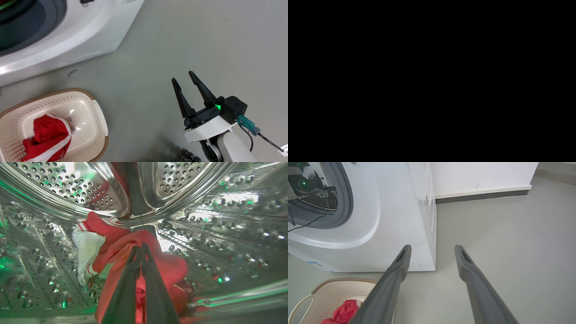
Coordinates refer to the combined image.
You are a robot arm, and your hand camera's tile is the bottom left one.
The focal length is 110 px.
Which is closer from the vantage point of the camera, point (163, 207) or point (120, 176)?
point (120, 176)

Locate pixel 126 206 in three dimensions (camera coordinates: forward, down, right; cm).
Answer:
(31.8, -9.5, -4.8)

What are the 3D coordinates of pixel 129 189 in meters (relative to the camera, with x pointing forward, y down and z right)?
(0.276, -0.127, -0.035)

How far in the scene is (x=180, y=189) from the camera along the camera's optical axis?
28.8 cm

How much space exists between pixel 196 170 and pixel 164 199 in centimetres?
9.9

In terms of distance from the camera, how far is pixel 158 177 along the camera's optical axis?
0.26 m

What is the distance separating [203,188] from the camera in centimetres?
27.4

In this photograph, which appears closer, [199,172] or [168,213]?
[199,172]

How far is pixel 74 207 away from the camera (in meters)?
0.29

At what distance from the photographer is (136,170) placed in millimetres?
240

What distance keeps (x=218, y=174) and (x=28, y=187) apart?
421mm

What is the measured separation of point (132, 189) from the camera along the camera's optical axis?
0.28 meters

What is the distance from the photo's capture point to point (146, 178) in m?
0.26

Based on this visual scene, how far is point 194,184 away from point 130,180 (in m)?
0.16

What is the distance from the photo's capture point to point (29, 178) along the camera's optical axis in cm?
22.1
